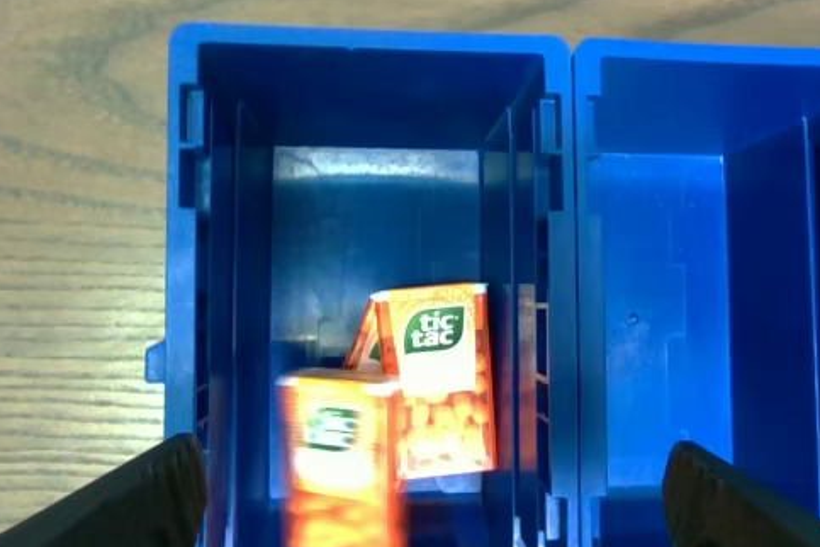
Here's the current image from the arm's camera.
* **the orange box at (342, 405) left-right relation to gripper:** Left.
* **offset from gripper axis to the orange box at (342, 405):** Left 2.9 cm, down 3.9 cm.
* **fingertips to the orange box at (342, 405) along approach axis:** 6.2 cm.
